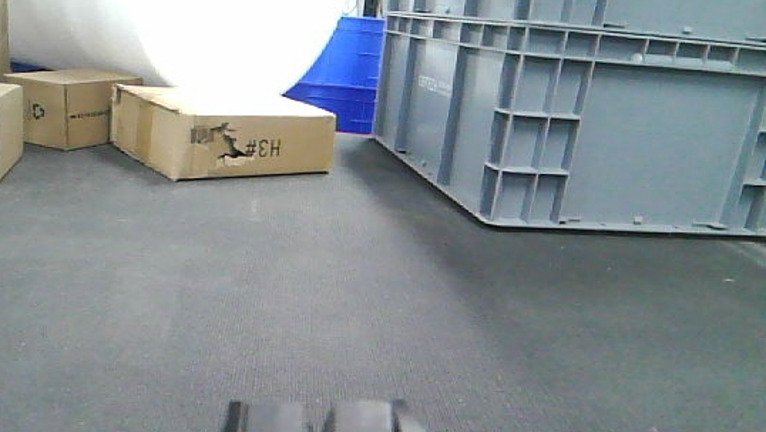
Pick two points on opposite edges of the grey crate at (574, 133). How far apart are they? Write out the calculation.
Physical size ≈ 21.4 cm
Endpoints: (567, 227), (582, 29)
Apparent size = √((582 − 567)² + (227 − 29)²) = 199 px
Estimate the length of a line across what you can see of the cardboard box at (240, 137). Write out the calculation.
Physical size ≈ 32.4 cm
Endpoints: (111, 131), (333, 142)
Apparent size = √((333 − 111)² + (142 − 131)²) = 222 px
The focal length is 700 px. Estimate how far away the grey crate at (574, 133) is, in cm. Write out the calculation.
Distance from the camera = focal length × physical size ÷ apparent size = 700 × 21.4 ÷ 199 = 75.3 cm
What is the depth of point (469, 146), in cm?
86.4
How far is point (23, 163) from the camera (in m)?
0.910
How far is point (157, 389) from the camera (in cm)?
43.5
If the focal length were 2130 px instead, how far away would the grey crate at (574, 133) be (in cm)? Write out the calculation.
Distance from the camera = focal length × physical size ÷ apparent size = 2130 × 21.4 ÷ 199 = 229.1 cm
